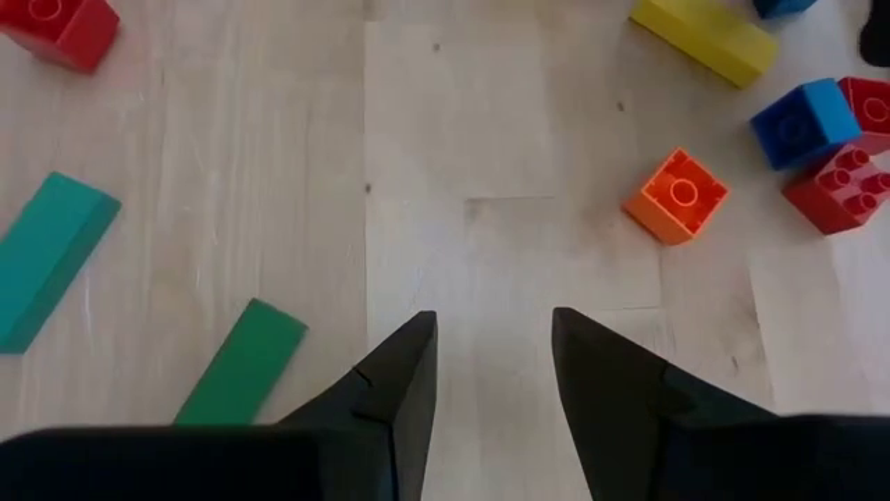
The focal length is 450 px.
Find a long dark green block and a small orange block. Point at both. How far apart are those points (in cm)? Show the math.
Long dark green block: at (244, 365), depth: about 17.9 cm
Small orange block: at (677, 196), depth: about 21.3 cm
Offset across the image: about 20.3 cm
Depth offset = 21.3 - 17.9 = 3.4 cm
Total distance = sqrt(offset across the image^2 + depth offset^2) = sqrt(20.3^2 + 3.4^2) = 20.6 cm
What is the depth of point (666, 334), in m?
0.213
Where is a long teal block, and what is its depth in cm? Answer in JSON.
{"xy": [49, 258], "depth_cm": 18.0}
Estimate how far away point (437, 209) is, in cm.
21.5
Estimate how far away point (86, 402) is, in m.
0.182
